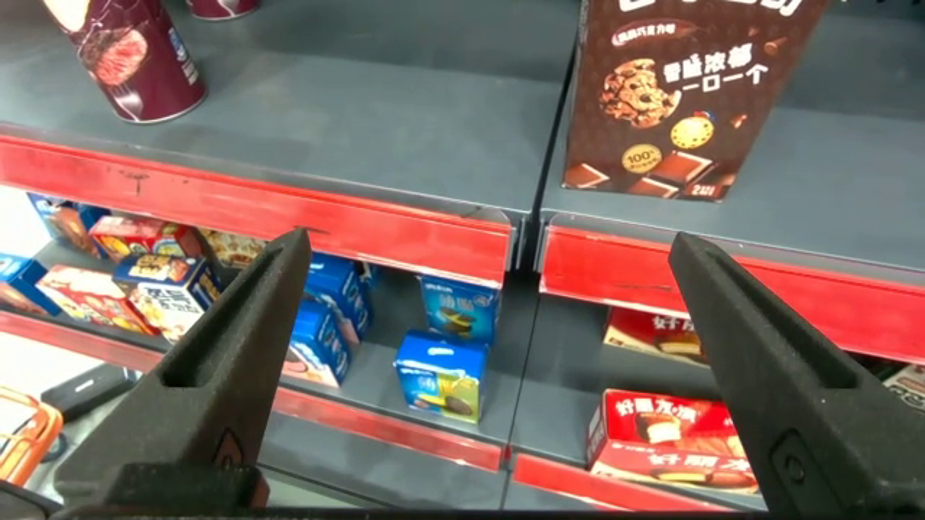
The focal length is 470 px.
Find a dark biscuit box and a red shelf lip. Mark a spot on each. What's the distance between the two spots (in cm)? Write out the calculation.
Dark biscuit box: at (685, 62), depth ~ 21.5 cm
Red shelf lip: at (451, 246), depth ~ 29.1 cm
Difference in the image plane ~ 13.6 cm
Depth difference = 29.1 - 21.5 = 7.6 cm
Distance = sqrt(difference in the image plane**2 + depth difference**2) = sqrt(13.6**2 + 7.6**2) = 15.6 cm
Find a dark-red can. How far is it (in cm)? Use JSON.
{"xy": [133, 52], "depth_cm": 31.3}
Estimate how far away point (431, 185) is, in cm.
29.4
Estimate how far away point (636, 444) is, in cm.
49.7
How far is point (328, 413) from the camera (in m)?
0.646
